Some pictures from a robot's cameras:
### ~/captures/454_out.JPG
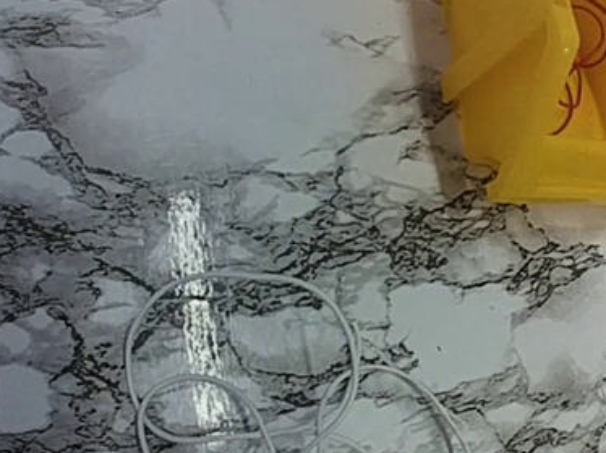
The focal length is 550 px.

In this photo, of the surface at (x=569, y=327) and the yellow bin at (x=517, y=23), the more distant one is the surface at (x=569, y=327).
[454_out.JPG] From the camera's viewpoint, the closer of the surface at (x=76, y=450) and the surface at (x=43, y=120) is the surface at (x=76, y=450).
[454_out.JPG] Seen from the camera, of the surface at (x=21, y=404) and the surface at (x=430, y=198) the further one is the surface at (x=430, y=198).
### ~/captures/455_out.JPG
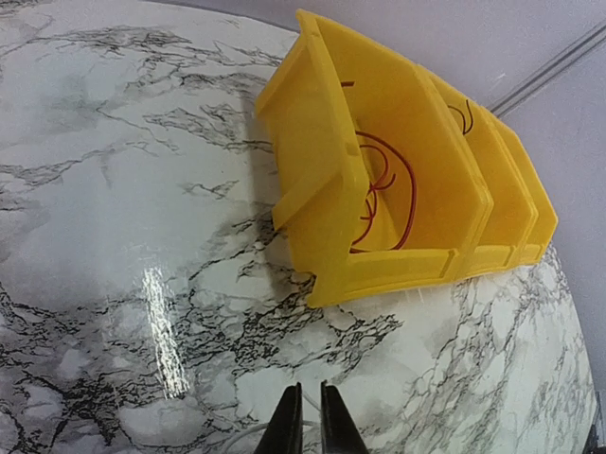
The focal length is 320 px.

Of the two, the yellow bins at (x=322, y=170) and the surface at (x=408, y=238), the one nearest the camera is the yellow bins at (x=322, y=170).
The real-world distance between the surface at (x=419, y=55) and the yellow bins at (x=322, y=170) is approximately 43.1 centimeters.
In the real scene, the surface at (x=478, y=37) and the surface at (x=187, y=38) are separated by 46.5 centimeters, point to point.
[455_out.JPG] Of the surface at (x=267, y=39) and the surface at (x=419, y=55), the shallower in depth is the surface at (x=267, y=39).
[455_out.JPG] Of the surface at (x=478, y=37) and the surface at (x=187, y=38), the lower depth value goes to the surface at (x=187, y=38).
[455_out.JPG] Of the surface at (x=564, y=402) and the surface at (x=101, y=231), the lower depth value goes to the surface at (x=101, y=231).
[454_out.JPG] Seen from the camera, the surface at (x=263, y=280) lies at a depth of 18.2 centimeters.
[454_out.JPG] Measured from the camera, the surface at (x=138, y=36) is 19.2 centimeters away.
